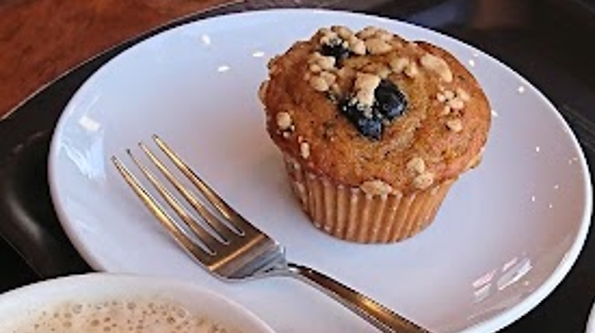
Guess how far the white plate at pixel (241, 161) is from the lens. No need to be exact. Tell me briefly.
Close to 59 cm.

